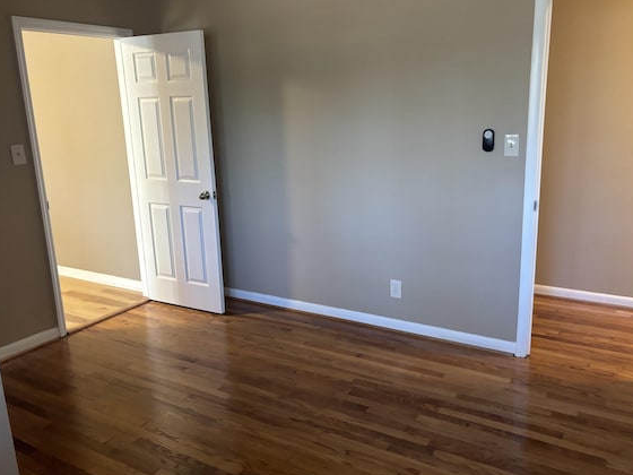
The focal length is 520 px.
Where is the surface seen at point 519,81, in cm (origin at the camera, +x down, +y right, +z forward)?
(-84, 110, 277)

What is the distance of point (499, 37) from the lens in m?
2.78

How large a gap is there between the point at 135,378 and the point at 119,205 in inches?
72.7

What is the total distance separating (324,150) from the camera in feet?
11.5

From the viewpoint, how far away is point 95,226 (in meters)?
4.61

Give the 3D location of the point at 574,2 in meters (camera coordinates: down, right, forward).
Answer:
(-1.64, 1.81, 3.56)

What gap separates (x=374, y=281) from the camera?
3.53 meters

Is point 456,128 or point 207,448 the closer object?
point 207,448

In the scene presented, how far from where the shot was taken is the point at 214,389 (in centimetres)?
287

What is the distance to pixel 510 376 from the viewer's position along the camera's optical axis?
289cm

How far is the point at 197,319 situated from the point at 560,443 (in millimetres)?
2529

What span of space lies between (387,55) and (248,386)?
2.10 metres

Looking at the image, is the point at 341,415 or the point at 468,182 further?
the point at 468,182

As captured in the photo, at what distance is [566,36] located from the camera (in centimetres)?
366

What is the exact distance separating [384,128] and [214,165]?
132cm

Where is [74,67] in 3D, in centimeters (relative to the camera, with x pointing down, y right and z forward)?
(-139, -197, 428)

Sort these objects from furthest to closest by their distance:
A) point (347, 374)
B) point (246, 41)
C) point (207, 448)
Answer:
point (246, 41) > point (347, 374) > point (207, 448)

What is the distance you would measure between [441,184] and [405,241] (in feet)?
1.46

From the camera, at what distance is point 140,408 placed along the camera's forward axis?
2.71 m

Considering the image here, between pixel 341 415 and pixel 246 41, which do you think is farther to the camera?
pixel 246 41

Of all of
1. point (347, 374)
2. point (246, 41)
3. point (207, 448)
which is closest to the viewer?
point (207, 448)

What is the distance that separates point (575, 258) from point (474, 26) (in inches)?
81.6

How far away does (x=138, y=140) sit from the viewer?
398 cm
